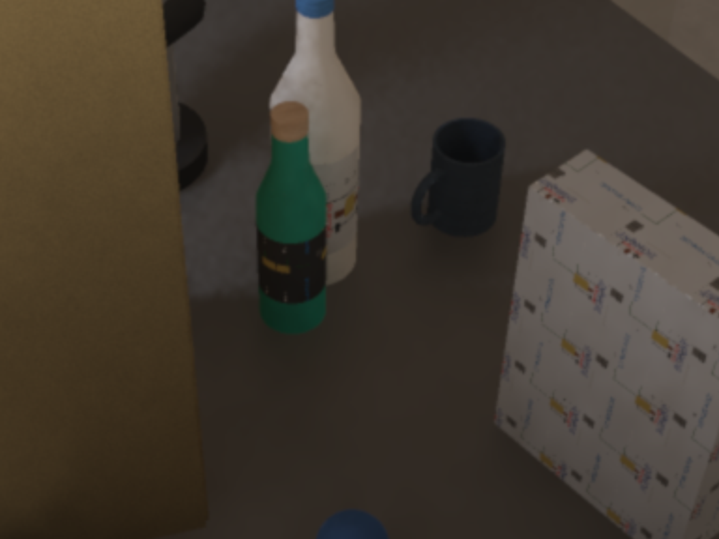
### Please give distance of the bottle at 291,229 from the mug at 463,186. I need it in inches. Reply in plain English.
They're about 8.1 inches apart.

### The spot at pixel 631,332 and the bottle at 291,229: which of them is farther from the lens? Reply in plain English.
Looks like the bottle at 291,229.

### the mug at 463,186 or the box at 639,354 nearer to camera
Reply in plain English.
Closer: the box

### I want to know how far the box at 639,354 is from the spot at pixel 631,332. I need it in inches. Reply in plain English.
It comes to 0.7 inches.

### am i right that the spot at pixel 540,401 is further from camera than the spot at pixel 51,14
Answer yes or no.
yes

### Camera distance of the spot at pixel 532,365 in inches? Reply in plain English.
45.5 inches, roughly.

